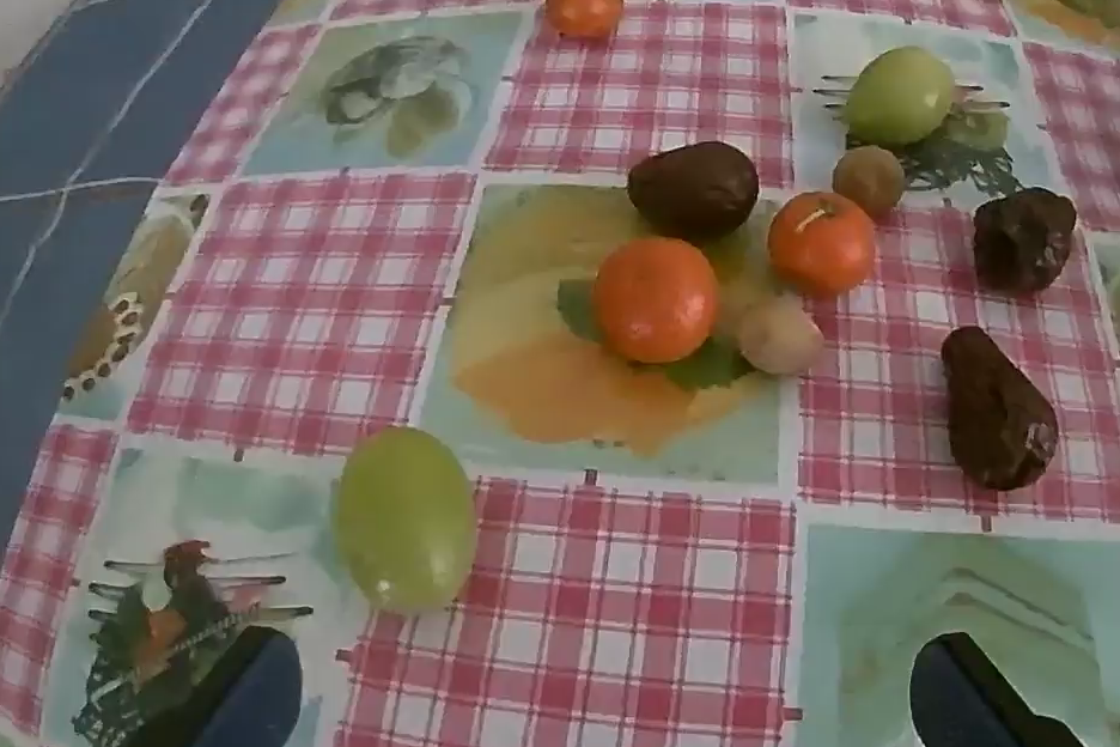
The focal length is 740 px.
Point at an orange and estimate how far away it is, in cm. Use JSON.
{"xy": [656, 291], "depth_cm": 21.4}
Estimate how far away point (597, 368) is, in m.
0.24
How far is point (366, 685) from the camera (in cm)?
19.5
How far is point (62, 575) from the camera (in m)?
0.22
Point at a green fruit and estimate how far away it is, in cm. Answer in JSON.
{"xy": [403, 502], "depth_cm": 18.7}
